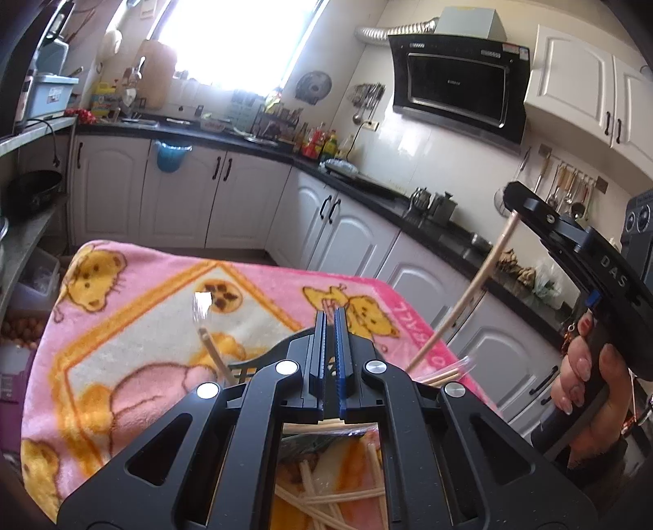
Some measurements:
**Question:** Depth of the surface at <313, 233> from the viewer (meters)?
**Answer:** 1.287 meters.

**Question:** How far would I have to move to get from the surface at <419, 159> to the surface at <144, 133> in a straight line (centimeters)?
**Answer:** 152.9 centimeters.

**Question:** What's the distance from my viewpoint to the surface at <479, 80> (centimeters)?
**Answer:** 84.9 centimeters.

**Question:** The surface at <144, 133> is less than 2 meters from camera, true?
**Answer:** Yes.

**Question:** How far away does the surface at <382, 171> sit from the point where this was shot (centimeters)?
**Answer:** 161.7 centimeters.

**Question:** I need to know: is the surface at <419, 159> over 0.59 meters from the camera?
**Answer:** Yes.

